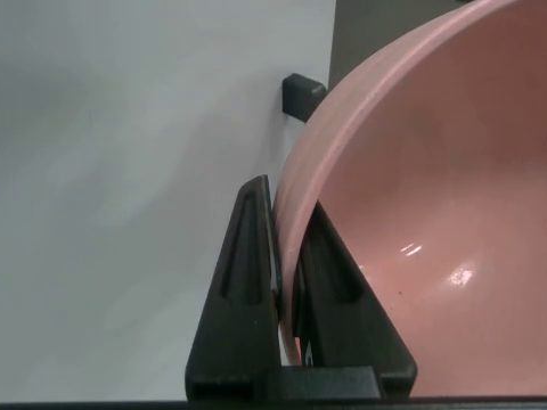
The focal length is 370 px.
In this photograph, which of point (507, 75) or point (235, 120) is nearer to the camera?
point (507, 75)

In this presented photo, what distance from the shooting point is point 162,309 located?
0.20 meters

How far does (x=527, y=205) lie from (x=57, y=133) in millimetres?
195

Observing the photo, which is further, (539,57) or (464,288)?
(464,288)

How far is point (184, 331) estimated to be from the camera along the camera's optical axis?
0.23m

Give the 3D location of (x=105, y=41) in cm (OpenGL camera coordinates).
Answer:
(-6.6, 6.4, -14.0)

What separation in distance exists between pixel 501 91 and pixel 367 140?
5.3 cm

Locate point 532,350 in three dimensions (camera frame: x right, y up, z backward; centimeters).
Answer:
(10.4, -5.9, -15.5)

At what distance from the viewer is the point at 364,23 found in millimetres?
226

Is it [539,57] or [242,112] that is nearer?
[539,57]

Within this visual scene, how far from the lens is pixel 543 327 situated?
15.6 cm

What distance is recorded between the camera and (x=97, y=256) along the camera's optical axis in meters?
0.14

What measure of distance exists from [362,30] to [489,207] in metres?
0.13

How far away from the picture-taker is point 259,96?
17.9 centimetres

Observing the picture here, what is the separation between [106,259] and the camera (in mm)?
150

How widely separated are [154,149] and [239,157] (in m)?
0.06

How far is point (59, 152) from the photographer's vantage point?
138mm

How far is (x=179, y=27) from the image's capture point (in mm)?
125

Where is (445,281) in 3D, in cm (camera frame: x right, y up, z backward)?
(7.3, -3.3, -16.4)

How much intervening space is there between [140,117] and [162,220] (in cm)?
5.3

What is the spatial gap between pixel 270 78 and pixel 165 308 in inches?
5.32
